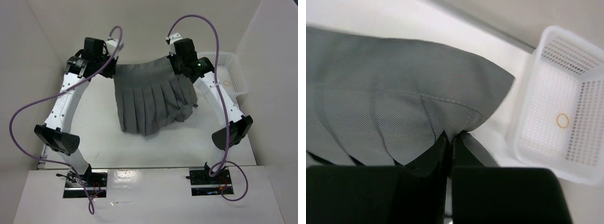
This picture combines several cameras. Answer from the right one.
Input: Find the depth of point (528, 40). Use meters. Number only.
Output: 0.543
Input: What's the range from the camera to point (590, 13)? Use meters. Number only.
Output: 0.387
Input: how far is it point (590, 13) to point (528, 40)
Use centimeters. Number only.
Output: 17.4
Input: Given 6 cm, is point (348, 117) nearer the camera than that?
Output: nope
